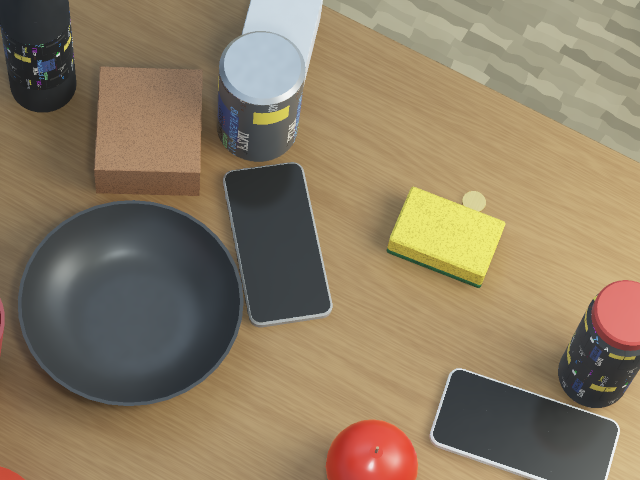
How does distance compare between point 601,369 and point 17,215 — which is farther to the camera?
point 17,215

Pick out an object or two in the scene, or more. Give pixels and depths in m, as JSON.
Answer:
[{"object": "box", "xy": [148, 131], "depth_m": 1.554}, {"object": "phone", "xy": [277, 244], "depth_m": 1.557}]

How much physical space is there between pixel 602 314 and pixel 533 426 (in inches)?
5.75

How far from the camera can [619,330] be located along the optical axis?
4.584 ft

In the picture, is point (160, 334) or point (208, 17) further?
point (208, 17)

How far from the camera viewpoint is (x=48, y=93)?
5.177 feet

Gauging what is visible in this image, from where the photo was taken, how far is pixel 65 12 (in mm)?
1493

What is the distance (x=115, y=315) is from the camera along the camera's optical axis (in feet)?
4.990

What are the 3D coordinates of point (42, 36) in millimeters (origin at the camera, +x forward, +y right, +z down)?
(1493, -233, -171)

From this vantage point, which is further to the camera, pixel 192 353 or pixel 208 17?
pixel 208 17

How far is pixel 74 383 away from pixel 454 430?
1.049 feet

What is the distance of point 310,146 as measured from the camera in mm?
1611

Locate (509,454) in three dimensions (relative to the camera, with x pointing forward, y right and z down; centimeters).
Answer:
(148.8, 15.9, 18.0)

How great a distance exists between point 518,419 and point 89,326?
0.373m

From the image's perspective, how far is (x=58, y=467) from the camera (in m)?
1.463

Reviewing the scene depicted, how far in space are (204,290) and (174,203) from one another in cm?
9.4

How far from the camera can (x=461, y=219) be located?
1558mm

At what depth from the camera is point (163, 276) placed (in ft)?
5.052
